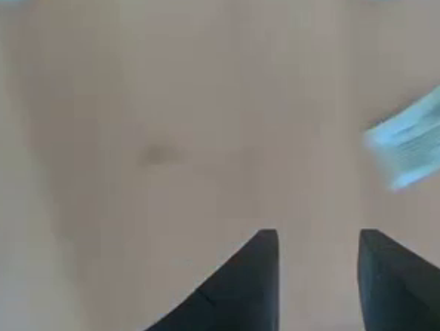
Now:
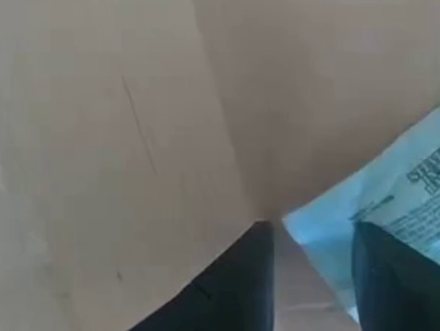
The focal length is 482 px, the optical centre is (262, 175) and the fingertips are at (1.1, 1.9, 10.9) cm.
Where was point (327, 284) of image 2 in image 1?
[378, 167]
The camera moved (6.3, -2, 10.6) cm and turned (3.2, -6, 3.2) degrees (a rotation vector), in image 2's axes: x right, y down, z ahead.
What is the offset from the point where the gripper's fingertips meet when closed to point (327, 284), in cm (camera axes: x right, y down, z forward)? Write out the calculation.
Same point in image 1: (378, 167)
Lens distortion: small
Corrected for the turn = (378, 167) rotated by (-3.2, 6, -3.2) degrees = (433, 186)
Shift in x = 433 - 327 = 106 px
Pixels from centre = 433 - 262 = 171 px
Depth = (focal length * move right - pixels from centre * move ahead) / shift = (482 * 6.3 - 171 * 10.6) / 106 = (3036.6 - 1812.6) / 106 = 1224 / 106 = 11.5 cm
Right of the camera = (x - centre x) * depth / focal length = (327 - 262) * 11.5 / 482 = 1.6 cm
Down from the camera = (y - centre y) * depth / focal length = (284 - 175) * 11.5 / 482 = 2.6 cm
Offset = (right, down, depth) - fingertips = (1.6, 2.6, 11.5) - (1.1, 1.9, 10.9) = (0.5, 0.7, 0.6) cm
Is that point where the fingertips would close? yes
